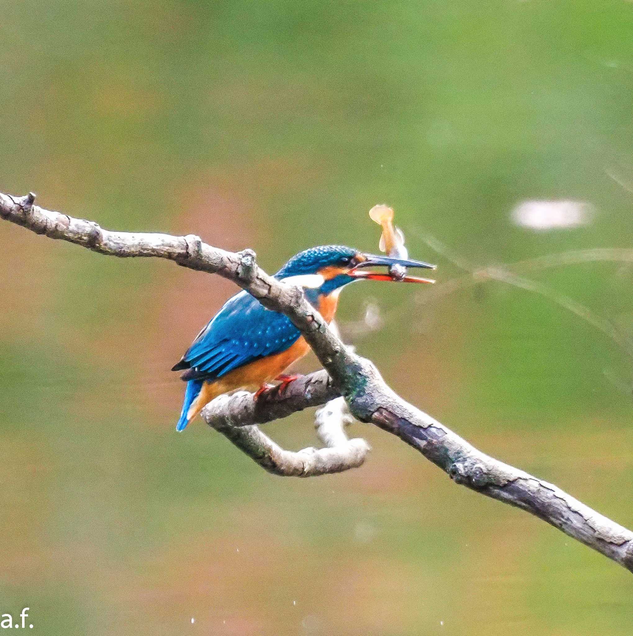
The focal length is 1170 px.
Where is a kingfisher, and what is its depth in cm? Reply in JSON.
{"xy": [271, 333], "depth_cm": 51.5}
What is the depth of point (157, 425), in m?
0.647
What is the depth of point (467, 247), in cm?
65.5
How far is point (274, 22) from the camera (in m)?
0.655
